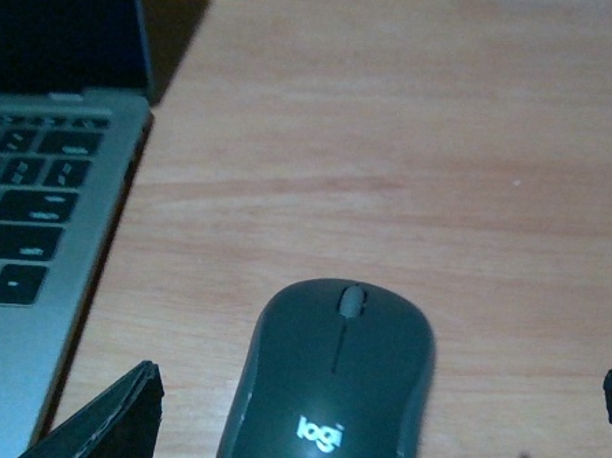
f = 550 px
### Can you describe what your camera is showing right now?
A dark wireless-looking mouse with a white logo sits on a wooden surface, with part of a silver-grey laptop to its left and dark gripper tips at the edges of the view.

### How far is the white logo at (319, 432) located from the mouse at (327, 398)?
Best guess: 10 mm.

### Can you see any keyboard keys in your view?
Yes, some dark keys are visible on the left.

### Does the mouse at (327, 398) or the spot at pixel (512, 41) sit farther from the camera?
It would be the spot at pixel (512, 41).

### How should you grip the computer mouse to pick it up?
Gently, by its two sides

